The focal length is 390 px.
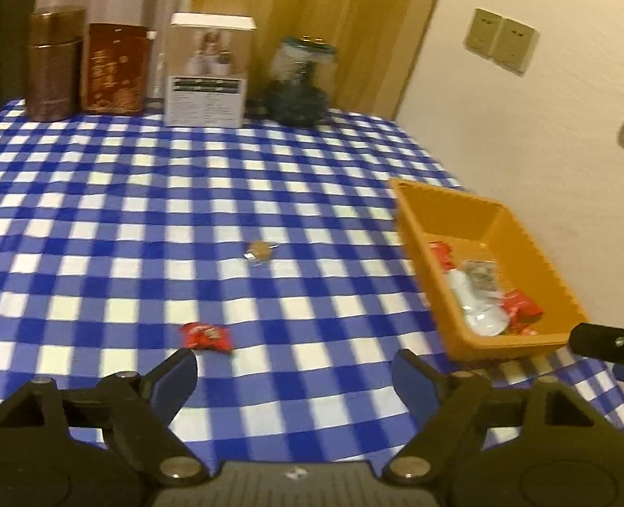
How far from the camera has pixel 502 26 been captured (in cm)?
56.4

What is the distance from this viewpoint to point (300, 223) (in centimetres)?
48.6

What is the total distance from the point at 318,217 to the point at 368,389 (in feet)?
0.81

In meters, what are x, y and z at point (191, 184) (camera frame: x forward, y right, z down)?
(0.495, -0.159, -0.092)

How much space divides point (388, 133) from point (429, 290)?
20.05 inches

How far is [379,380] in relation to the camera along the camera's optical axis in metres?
0.33

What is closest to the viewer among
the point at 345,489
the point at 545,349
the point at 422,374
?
the point at 345,489

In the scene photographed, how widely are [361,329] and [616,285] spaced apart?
375mm

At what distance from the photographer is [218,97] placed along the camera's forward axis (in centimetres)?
60.5

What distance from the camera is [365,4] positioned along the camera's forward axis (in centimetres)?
68.9

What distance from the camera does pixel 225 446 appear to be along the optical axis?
0.828 feet

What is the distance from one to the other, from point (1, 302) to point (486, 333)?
1.546 ft

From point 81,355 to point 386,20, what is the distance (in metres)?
0.81

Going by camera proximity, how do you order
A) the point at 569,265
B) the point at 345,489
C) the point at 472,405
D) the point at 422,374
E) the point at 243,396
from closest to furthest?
the point at 345,489 → the point at 472,405 → the point at 422,374 → the point at 243,396 → the point at 569,265

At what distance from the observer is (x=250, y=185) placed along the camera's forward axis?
52.4cm

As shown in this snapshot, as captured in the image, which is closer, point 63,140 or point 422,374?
point 422,374

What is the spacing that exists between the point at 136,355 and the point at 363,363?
0.20 metres

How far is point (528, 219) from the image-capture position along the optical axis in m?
0.57

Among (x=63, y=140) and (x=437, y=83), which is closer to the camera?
(x=63, y=140)

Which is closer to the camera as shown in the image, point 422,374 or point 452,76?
point 422,374

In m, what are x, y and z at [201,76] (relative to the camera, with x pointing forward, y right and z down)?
(0.571, -0.176, -0.288)

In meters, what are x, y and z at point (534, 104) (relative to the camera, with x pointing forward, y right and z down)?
(0.534, 0.367, -0.244)

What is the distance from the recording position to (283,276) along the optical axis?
0.41m
